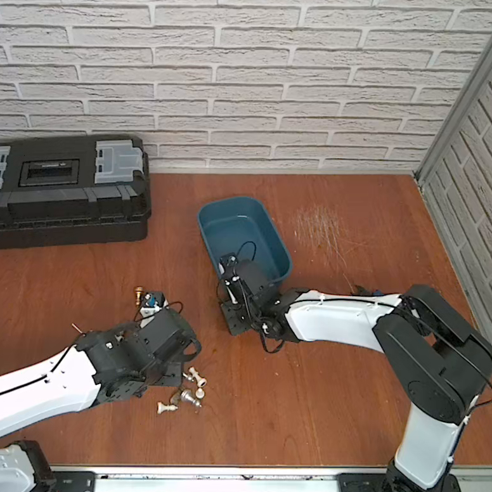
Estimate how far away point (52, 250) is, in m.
1.067
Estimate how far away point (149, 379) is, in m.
0.645
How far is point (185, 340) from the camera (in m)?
0.632
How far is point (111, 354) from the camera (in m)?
0.578
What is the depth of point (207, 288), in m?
1.013
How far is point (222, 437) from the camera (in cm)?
82.2
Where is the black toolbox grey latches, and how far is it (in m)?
(70, 191), 0.954 m
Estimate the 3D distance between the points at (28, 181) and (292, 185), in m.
0.665
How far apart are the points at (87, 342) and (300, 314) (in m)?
0.301
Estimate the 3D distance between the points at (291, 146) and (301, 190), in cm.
11.9
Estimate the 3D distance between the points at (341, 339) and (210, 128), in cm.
68.9
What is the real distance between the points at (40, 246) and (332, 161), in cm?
79.4
